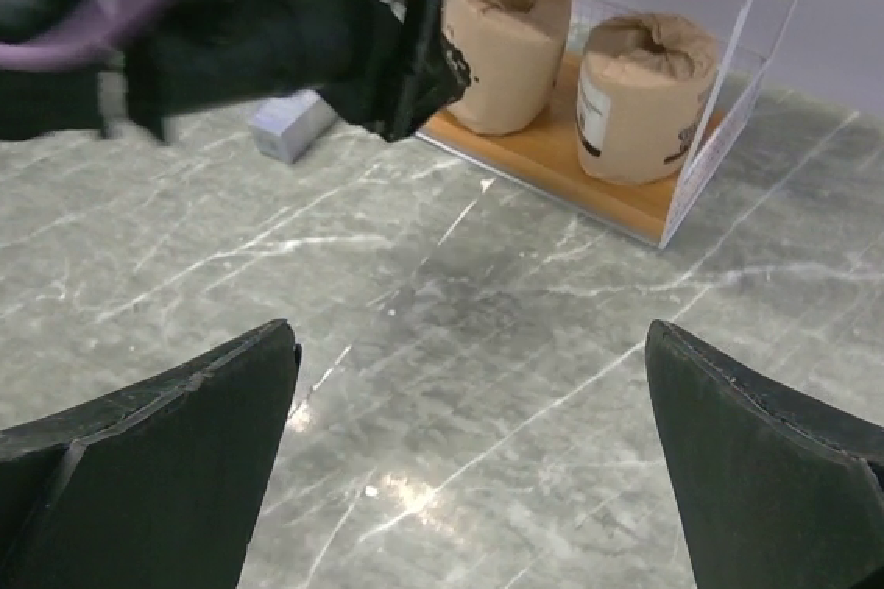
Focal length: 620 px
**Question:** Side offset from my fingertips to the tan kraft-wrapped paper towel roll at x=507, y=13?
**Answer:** 0.6 in to the right

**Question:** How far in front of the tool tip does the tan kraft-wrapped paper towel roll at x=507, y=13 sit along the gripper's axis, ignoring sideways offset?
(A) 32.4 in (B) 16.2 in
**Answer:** (B)

